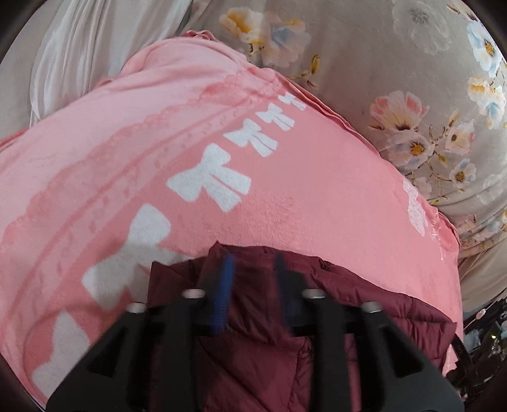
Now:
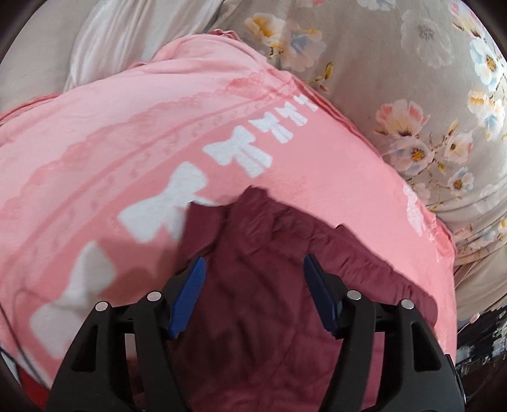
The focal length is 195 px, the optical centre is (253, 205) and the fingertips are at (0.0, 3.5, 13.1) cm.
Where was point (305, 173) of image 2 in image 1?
[292, 192]
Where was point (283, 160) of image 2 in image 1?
[265, 180]
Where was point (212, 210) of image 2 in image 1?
[174, 269]
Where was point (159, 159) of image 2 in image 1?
[118, 204]
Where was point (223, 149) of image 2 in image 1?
[191, 179]
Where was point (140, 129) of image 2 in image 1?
[99, 166]
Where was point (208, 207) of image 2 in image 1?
[170, 266]
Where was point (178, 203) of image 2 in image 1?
[140, 261]
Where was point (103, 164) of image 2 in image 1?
[63, 217]
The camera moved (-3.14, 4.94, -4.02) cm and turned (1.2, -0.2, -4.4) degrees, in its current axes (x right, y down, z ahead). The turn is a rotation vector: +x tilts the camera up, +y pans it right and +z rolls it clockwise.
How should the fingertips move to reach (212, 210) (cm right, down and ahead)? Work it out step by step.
In image 1: (174, 269)
Lens distortion: too large to triangulate
Depth by eye ≈ 19.0 cm
Right of the camera = (x − centre x) × depth ÷ focal length = (212 − 253) × 19.0 ÷ 195 = -4.0 cm
Down from the camera = (y − centre y) × depth ÷ focal length = (210 − 205) × 19.0 ÷ 195 = 0.5 cm
From the fingertips = (right, down, depth) − fingertips = (-4.0, 0.5, 19.0) − (0.0, 3.5, 13.1) = (-4.0, -3.0, 5.9) cm
If I closed now, would that point be between the fingertips? no
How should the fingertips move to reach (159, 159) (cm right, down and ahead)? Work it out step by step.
In image 1: (118, 204)
Lens distortion: too large to triangulate
Depth by eye ≈ 21.9 cm
Right of the camera ≈ -11.8 cm
Down from the camera ≈ -5.8 cm
From the fingertips = (right, down, depth) − fingertips = (-11.8, -5.8, 21.9) − (0.0, 3.5, 13.1) = (-11.8, -9.3, 8.8) cm
If I closed now, would that point be between the fingertips? no
